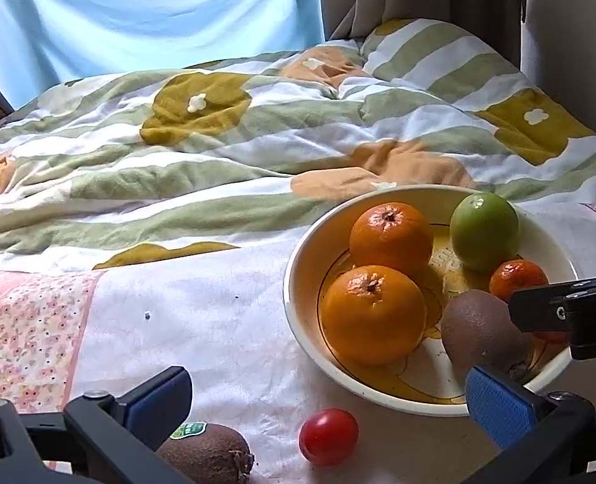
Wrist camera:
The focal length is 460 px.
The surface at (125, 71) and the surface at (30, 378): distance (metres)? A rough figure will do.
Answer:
1.36 metres.
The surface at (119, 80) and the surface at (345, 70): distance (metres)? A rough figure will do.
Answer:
0.58 metres.
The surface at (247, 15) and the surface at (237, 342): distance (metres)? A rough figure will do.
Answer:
1.34 metres.
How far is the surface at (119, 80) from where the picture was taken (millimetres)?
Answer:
1086 millimetres.
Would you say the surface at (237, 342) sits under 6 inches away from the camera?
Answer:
No.
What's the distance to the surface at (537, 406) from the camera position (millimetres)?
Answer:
94 millimetres.
